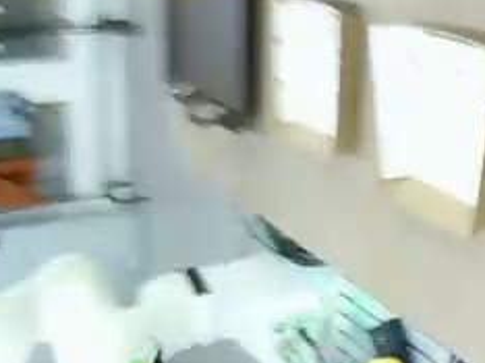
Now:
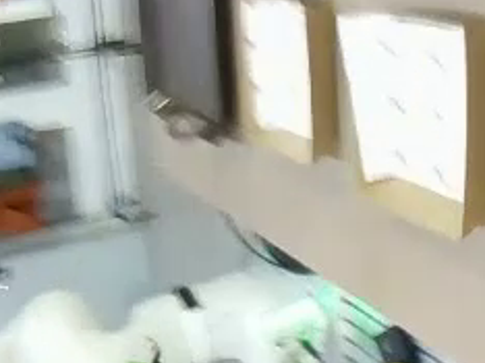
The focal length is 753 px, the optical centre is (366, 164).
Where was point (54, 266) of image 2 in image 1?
[41, 238]
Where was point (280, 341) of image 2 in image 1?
[278, 328]
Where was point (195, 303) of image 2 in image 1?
[202, 285]
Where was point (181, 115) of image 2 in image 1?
[201, 101]
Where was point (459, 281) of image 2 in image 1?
[462, 277]
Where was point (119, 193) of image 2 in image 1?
[111, 174]
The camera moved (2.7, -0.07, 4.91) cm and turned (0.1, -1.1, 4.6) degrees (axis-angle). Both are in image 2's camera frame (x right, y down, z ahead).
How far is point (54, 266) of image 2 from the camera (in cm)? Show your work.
Same point in image 1: (41, 238)
Lens distortion: too large to triangulate
Depth ~ 402.2 cm
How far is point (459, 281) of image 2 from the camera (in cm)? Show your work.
Same point in image 1: (462, 277)
Lens distortion: small
Without the rotation = (462, 277) rotated by (-0.1, 1.1, -4.6) degrees = (486, 270)
Disparity in x = 486 - 459 = 27 px
Pixels from centre = 486 - 366 = 120 px
Depth = (focal length * move right - pixels from centre * move ahead) / disparity = (753 * 2.7 - 120 * 4.91) / 27 = (2033.1 - 589.2) / 27 = 1443.9 / 27 = 53.5 cm
